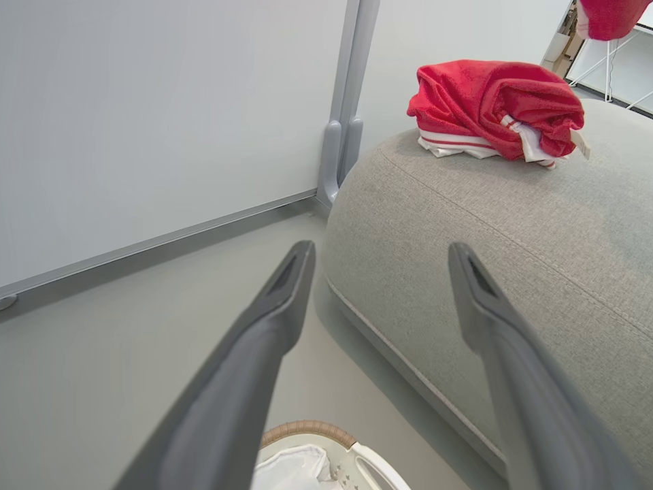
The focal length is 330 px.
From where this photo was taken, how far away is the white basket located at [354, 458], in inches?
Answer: Around 12.1 inches
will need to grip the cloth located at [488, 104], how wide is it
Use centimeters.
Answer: Around 10.0 centimeters
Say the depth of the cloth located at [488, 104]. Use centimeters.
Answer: Around 35.2 centimeters
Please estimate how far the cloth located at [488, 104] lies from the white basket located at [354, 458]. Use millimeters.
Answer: Around 379 millimeters
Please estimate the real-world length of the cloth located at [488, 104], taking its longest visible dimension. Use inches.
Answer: Around 7.4 inches
